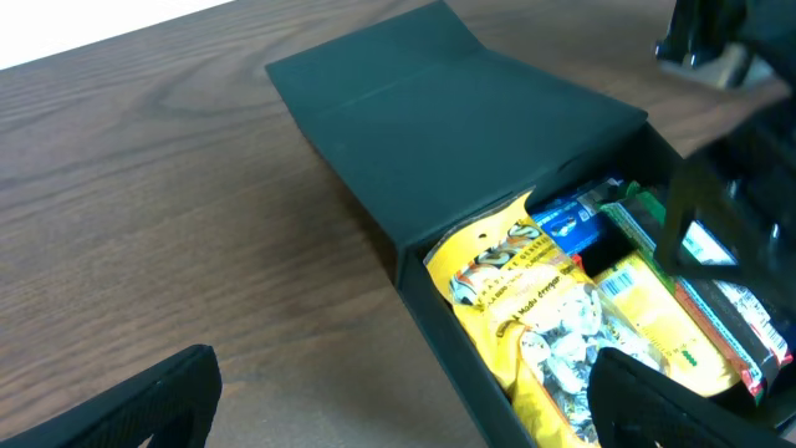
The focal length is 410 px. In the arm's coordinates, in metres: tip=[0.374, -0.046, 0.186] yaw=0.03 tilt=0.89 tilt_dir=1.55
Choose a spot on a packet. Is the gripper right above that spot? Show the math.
Packet: at (700, 368)
Spot straight below the gripper: (382, 396)
Offset right in the picture ≈ 0.187 m
Offset up in the picture ≈ 0.013 m
Picture right, in the arm's axes = (cos(yaw), sin(yaw)) = (cos(0.03), sin(0.03)) = (1.000, 0.030)
Picture up, in the arm's axes = (-sin(yaw), cos(yaw)) = (-0.030, 1.000)
Move = offset right × picture right + offset up × picture up = 0.187 × (1.000, 0.030) + 0.013 × (-0.030, 1.000) = (0.187, 0.019) m
Target = tip + move = (0.374, -0.046) + (0.187, 0.019) = (0.561, -0.027) m
Distance to move = √(0.187² + 0.019²) = 0.188 m
Lined up (within 0.02 m)? 0.188 ≥ 0.02, so no
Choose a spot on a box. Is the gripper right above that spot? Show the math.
Box: at (445, 128)
Spot straight below the gripper: (382, 396)
Offset right in the picture ≈ 0.041 m
Offset up in the picture ≈ 0.182 m
Picture right, in the arm's axes = (cos(yaw), sin(yaw)) = (cos(0.03), sin(0.03)) = (1.000, 0.030)
Picture up, in the arm's axes = (-sin(yaw), cos(yaw)) = (-0.030, 1.000)
Move = offset right × picture right + offset up × picture up = 0.041 × (1.000, 0.030) + 0.182 × (-0.030, 1.000) = (0.036, 0.183) m
Target = tip + move = (0.374, -0.046) + (0.036, 0.183) = (0.410, 0.137) m
Distance to move = √(0.036² + 0.183²) = 0.187 m
Lined up (within 0.02 m)? 0.187 ≥ 0.02, so no
